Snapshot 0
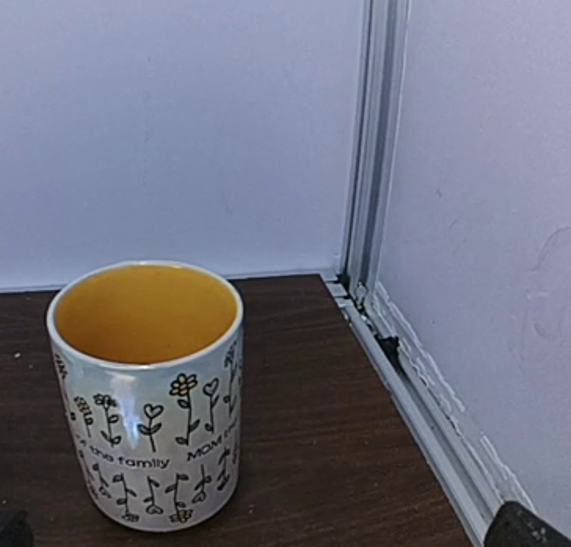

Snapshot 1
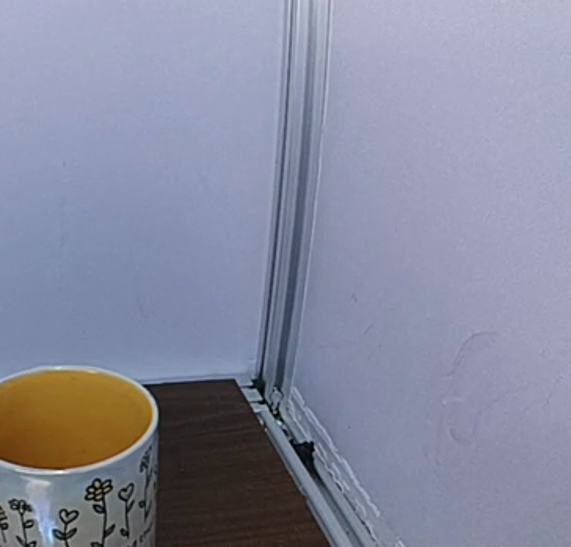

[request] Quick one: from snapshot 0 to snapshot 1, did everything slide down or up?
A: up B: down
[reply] B
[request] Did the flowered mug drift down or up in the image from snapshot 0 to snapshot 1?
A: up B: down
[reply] B
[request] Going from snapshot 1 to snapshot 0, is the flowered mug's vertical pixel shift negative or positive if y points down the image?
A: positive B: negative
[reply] B
